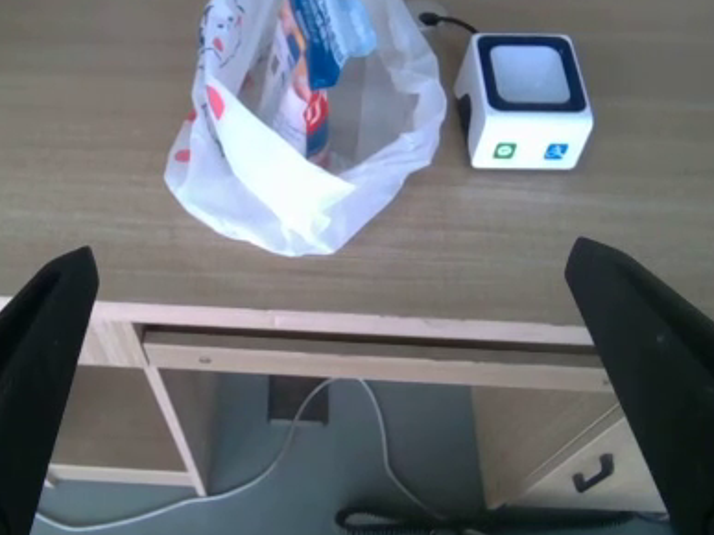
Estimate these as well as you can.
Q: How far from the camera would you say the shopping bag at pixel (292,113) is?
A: In this image, the depth of the shopping bag at pixel (292,113) is roughly 0.442 meters.
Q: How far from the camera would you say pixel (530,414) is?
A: In this image, the depth of pixel (530,414) is roughly 0.894 meters.
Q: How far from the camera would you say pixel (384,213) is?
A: In this image, the depth of pixel (384,213) is roughly 0.511 meters.
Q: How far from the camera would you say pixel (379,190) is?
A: In this image, the depth of pixel (379,190) is roughly 0.465 meters.
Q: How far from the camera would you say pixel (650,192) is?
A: In this image, the depth of pixel (650,192) is roughly 0.560 meters.
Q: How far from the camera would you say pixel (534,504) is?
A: In this image, the depth of pixel (534,504) is roughly 0.979 meters.
